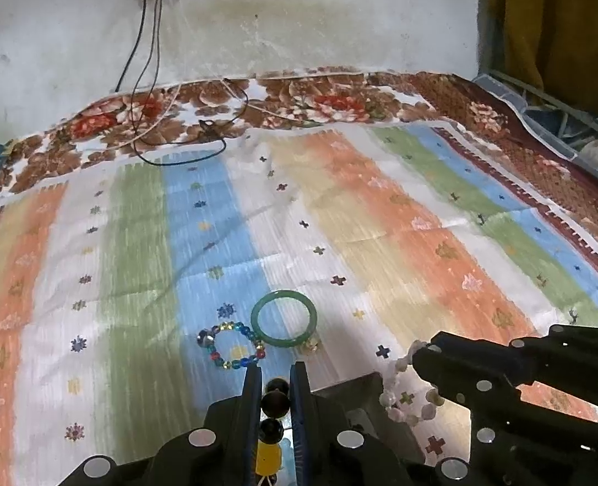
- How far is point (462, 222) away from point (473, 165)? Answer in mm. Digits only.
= 302
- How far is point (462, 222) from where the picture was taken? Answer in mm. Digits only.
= 549
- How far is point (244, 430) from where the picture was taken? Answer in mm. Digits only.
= 76
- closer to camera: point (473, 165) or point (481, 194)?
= point (481, 194)
